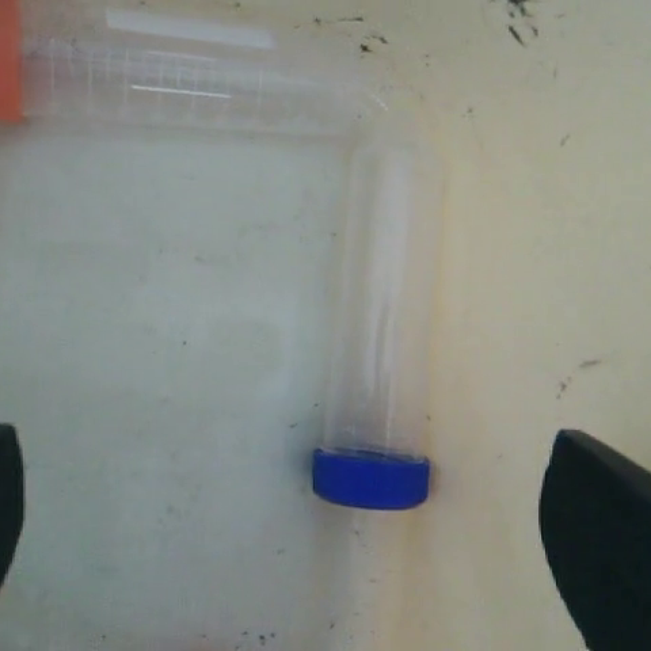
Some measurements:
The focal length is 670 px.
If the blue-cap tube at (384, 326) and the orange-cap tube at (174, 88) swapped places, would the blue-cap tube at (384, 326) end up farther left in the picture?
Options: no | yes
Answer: yes
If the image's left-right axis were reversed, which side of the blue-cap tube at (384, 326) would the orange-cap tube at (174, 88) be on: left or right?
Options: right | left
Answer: right
